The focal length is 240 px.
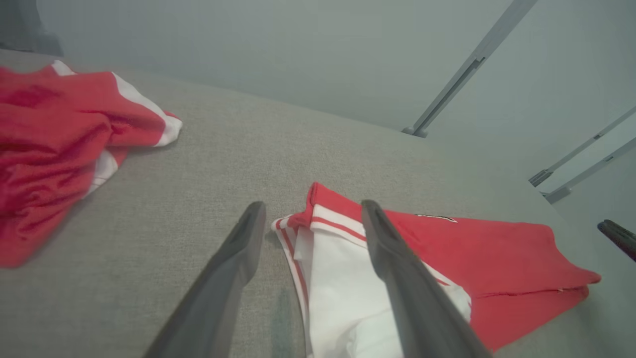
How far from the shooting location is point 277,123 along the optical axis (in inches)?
12.10

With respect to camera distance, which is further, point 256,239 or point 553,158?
point 553,158

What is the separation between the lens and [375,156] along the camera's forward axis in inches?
13.48

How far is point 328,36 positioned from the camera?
560 mm

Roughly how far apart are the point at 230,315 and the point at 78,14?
0.683 meters

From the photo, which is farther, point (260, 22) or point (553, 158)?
point (553, 158)

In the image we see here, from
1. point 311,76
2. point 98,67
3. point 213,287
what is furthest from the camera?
point 311,76

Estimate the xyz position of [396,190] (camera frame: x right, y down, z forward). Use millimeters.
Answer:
(97, -1, 303)

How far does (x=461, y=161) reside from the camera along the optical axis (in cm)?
46.1

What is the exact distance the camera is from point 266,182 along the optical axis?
0.750ft

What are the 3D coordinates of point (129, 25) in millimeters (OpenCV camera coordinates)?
(-378, -334, 466)

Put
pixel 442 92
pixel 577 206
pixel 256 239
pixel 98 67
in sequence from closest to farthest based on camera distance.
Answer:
1. pixel 256 239
2. pixel 98 67
3. pixel 442 92
4. pixel 577 206

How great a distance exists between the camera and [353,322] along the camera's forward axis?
0.525ft

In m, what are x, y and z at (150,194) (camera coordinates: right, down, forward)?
(-0.124, 0.002, 0.178)

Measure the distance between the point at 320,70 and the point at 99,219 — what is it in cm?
59.1

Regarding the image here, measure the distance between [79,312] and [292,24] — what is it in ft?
1.951

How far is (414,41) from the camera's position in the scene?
0.605 metres

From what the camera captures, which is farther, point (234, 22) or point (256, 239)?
point (234, 22)

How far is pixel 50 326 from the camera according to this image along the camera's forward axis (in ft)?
0.378

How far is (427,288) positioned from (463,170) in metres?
0.438

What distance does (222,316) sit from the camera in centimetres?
6.2

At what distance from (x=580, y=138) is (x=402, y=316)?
1596 millimetres

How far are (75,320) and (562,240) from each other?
0.656m
